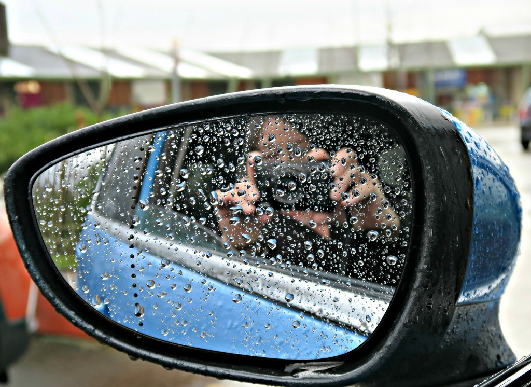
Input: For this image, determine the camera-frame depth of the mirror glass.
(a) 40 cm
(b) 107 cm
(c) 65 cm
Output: a
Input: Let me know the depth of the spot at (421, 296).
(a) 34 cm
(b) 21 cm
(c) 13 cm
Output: a
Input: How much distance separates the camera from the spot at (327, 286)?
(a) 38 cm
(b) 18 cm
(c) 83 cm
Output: a
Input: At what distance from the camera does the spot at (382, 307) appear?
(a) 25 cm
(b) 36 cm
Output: b
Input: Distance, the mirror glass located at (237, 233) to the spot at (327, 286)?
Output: 5 cm
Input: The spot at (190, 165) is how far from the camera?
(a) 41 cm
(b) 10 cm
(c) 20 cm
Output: a
